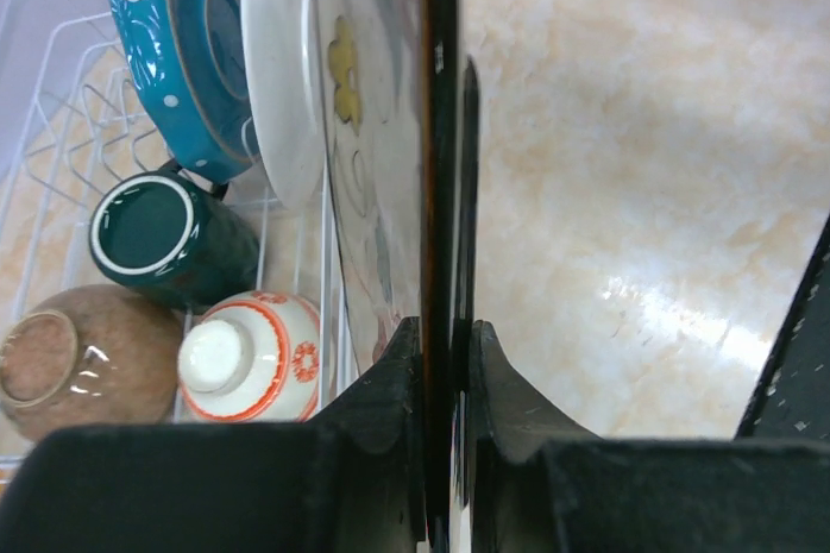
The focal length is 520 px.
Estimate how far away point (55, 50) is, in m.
0.552
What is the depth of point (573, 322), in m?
0.369
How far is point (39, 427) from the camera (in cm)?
34.0
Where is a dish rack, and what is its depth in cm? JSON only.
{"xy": [90, 139], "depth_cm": 52.2}
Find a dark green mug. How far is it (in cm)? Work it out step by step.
Location: (174, 246)
Edge pixels: (138, 292), (215, 198)
Apparent size = √((215 − 138)² + (292 − 198)²) = 122 px
Real size ≈ 7.9 cm
Distance = focal length × real size / apparent size = 520 × 7.9 / 122 = 33.7 cm
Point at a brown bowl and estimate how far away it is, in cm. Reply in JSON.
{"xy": [87, 353], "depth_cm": 33.8}
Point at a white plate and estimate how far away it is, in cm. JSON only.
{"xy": [280, 6], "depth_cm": 28.2}
